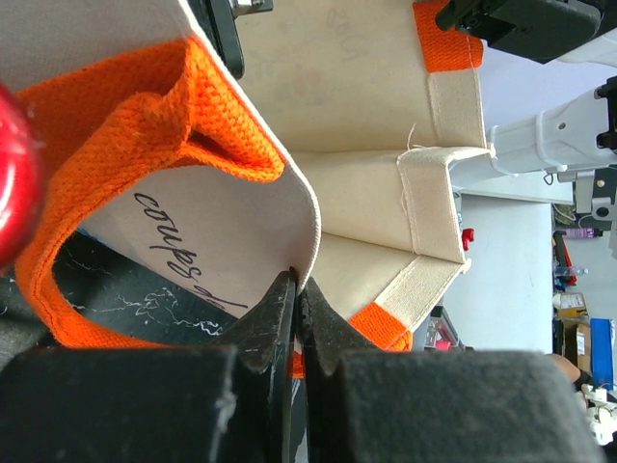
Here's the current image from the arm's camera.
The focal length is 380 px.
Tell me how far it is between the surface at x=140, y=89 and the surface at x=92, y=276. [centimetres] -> 23.7
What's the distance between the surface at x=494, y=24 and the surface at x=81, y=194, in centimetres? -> 17.6
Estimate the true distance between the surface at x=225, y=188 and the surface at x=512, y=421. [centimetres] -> 10.7
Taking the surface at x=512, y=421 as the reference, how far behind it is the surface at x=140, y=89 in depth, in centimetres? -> 5.2
